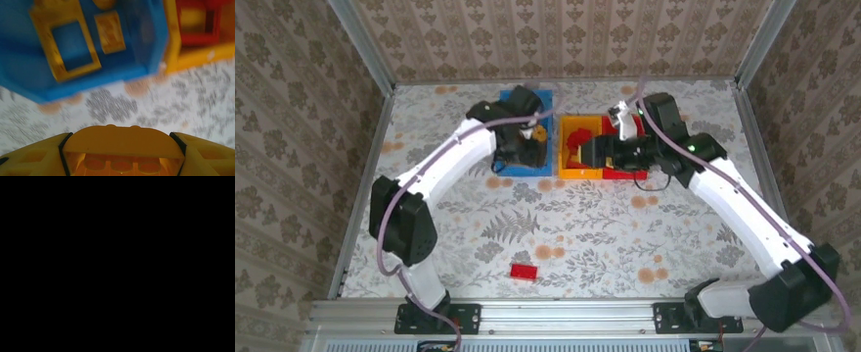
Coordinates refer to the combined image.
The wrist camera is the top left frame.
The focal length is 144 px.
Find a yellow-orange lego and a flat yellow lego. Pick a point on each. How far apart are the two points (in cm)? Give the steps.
Yellow-orange lego: at (123, 139), depth ≈ 8.1 cm
Flat yellow lego: at (110, 30), depth ≈ 20.2 cm
Offset across the image ≈ 11.1 cm
Depth offset = 20.2 − 8.1 = 12.1 cm
Total distance = √(offset across the image² + depth offset²) = √(11.1² + 12.1²) = 16.4 cm
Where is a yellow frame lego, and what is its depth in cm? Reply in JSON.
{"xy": [60, 70], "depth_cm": 21.1}
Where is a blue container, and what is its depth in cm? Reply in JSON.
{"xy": [154, 44], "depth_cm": 13.1}
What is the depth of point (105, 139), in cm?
8.1
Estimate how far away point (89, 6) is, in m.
0.211
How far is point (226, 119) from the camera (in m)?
0.251
